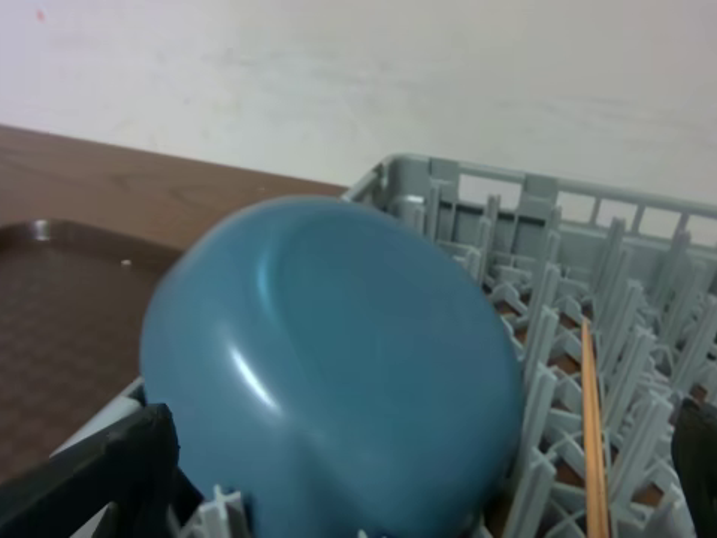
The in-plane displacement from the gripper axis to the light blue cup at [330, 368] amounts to 4 centimeters left and 4 centimeters down.
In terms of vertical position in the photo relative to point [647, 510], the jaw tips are further up.
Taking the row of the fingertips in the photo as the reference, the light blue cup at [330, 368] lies above it.
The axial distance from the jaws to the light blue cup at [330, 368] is 8 centimeters.
